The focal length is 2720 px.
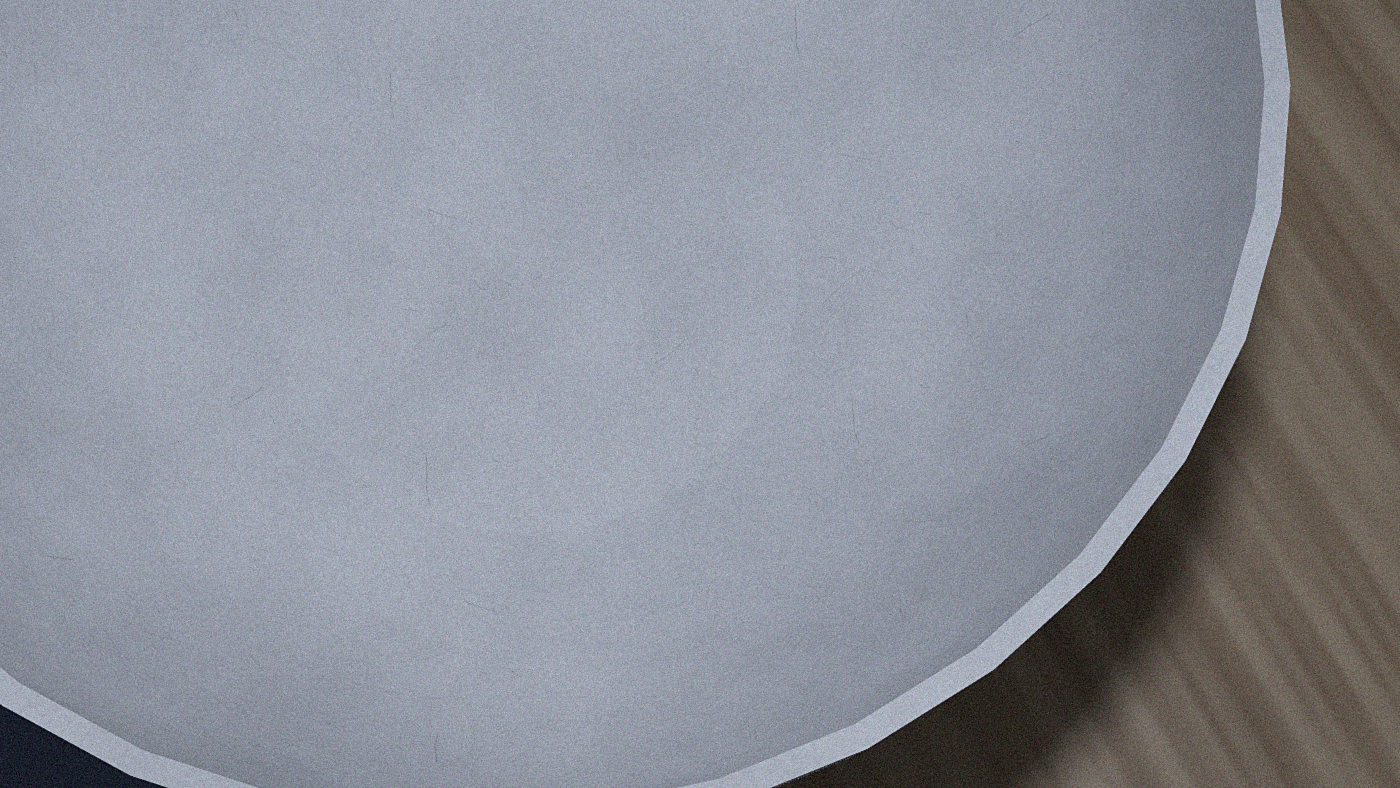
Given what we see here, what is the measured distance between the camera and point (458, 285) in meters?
0.39

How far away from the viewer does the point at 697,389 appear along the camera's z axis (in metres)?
0.38

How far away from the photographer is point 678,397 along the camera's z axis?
15.12 inches

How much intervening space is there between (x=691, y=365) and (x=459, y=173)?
0.04m

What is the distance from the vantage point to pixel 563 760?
0.34 m

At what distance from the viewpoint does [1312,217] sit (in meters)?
0.40

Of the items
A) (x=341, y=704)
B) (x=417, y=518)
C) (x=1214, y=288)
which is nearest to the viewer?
(x=1214, y=288)

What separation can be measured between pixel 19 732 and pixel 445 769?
753mm

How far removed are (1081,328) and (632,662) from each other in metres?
0.07

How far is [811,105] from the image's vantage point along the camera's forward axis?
396 millimetres

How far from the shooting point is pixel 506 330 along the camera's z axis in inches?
15.26

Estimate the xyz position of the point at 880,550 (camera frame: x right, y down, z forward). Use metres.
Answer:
(0.024, 0.021, 0.359)

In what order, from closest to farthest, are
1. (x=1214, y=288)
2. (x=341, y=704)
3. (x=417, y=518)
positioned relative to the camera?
(x=1214, y=288) → (x=341, y=704) → (x=417, y=518)

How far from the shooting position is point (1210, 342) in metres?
0.31

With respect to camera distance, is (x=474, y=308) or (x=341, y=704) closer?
(x=341, y=704)

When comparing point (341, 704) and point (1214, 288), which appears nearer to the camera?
point (1214, 288)

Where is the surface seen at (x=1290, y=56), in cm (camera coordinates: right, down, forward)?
(8.8, -5.0, 40.6)

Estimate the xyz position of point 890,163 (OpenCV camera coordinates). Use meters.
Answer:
(0.027, -0.033, 0.390)

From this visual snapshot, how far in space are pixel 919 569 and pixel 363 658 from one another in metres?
0.07

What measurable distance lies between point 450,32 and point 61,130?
59 millimetres

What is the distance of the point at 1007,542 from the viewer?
33.8 cm

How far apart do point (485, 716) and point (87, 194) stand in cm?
9.6
